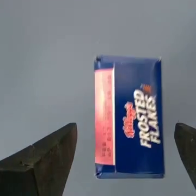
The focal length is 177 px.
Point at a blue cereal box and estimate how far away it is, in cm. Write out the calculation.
Pixel: (128, 117)
Endpoints: (129, 57), (129, 178)
Size in pixels = 178 - 57 = 121 px
Real size: about 6.8 cm
Distance = focal length * real size / size in pixels = 177 * 6.8 / 121 = 9.9 cm
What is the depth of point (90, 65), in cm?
23.0
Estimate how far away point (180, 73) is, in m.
0.223
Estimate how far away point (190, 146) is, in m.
0.088
